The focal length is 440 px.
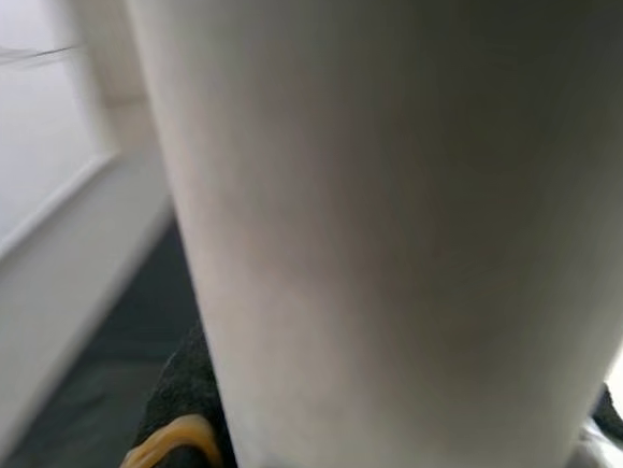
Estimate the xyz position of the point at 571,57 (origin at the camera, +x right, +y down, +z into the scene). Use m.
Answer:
(0.022, -0.015, 0.036)

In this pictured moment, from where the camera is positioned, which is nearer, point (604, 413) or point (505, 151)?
point (505, 151)

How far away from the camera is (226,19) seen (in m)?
0.039

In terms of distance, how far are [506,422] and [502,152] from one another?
0.125ft

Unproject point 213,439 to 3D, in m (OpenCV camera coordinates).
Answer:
(-0.014, 0.030, 0.063)

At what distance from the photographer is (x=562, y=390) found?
0.186 ft

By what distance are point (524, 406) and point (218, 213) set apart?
1.82 inches

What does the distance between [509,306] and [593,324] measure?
0.044 ft

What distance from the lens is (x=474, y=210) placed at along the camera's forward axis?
0.042m

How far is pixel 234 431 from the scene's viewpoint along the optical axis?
65mm

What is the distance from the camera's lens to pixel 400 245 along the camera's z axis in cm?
4.5

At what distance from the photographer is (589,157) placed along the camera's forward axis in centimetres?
4.0

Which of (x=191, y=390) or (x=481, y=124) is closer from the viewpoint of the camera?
(x=481, y=124)

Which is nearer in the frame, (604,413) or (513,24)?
(513,24)

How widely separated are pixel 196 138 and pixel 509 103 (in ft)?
0.102

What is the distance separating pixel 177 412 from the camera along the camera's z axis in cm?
6.3

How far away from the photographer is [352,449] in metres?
0.062
